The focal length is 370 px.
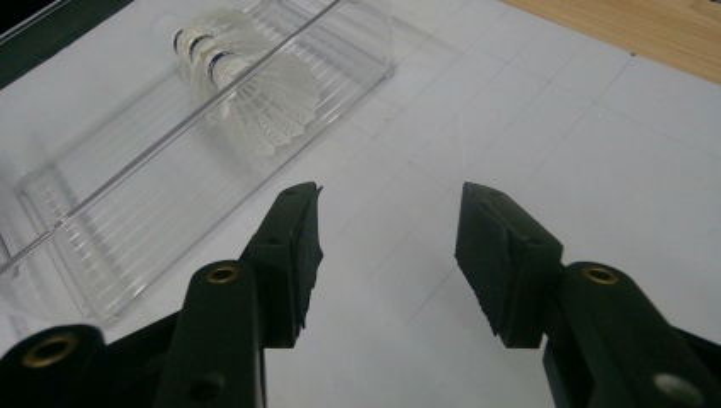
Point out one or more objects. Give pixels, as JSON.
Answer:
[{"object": "shuttlecocks", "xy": [247, 89]}]

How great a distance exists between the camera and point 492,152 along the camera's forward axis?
223 mm

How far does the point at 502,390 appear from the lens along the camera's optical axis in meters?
0.17

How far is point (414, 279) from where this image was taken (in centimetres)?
19.5

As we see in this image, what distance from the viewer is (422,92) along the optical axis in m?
0.25

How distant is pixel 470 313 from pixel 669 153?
0.477 feet

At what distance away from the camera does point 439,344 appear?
0.18 metres

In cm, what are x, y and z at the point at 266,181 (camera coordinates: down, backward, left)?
(-1.5, -23.9, 6.0)

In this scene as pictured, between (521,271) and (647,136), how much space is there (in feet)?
0.65

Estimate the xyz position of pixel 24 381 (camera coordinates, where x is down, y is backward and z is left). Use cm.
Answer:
(2.5, -5.1, 4.7)

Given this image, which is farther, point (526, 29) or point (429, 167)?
point (526, 29)

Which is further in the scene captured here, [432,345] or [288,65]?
[288,65]

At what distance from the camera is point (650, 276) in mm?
178

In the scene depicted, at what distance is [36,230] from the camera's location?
25.2 cm

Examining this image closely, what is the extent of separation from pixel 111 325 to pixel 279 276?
0.636ft

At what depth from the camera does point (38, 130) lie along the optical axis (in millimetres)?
297

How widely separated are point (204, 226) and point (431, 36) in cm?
20.9
